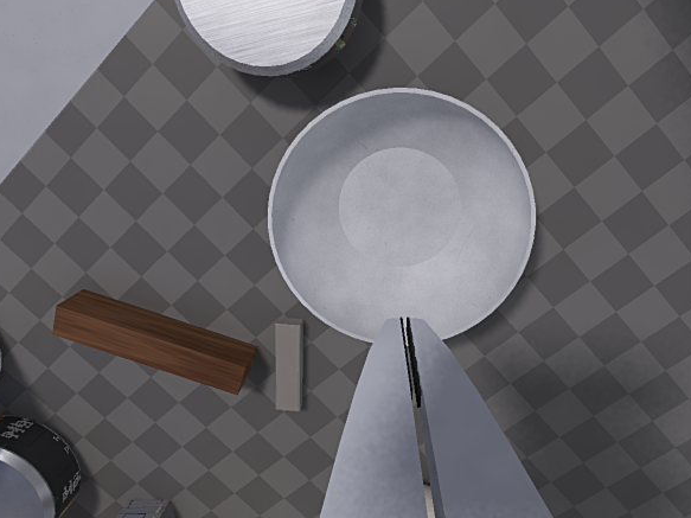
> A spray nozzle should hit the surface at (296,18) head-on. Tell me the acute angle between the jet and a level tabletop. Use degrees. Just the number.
90
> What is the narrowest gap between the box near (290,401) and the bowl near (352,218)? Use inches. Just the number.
1.4
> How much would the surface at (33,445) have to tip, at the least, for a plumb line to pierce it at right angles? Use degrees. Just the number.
90
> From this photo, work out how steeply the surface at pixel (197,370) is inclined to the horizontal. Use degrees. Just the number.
0
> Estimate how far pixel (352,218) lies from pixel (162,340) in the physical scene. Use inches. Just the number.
5.1
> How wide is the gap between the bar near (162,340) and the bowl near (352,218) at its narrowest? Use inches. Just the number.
2.5
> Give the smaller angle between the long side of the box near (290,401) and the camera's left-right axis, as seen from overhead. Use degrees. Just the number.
88
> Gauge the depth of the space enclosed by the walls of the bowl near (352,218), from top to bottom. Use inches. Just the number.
1.4
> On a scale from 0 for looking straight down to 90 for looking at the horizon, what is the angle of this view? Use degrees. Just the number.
21
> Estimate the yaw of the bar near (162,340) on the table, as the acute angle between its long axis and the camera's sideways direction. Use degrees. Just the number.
17
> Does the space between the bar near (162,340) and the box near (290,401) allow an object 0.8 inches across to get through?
no
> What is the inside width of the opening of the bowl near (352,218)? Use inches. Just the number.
4.9
